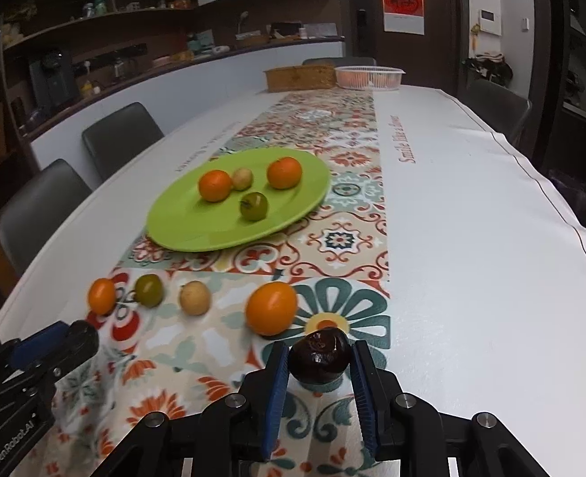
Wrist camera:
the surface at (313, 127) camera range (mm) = 526
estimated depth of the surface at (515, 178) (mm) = 313
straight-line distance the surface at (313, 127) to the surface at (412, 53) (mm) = 2077
